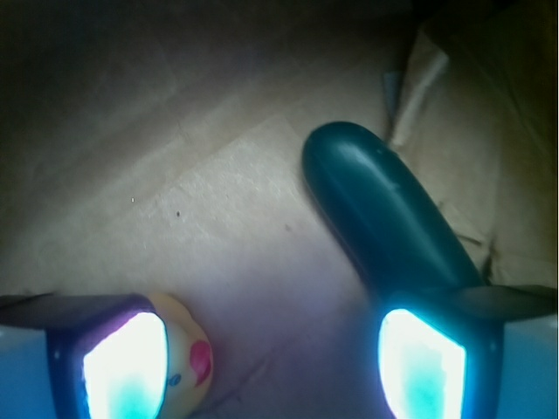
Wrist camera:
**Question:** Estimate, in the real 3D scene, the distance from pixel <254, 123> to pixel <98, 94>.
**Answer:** 4.6 cm

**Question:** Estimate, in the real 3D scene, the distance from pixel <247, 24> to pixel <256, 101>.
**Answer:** 2.3 cm

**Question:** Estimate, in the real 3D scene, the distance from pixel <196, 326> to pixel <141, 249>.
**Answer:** 2.9 cm

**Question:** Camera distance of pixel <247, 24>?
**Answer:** 8.4 cm

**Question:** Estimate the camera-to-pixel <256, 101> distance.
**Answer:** 9.2 cm

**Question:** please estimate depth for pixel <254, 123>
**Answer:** 9.2 cm

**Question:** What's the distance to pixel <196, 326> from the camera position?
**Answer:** 8.3 cm

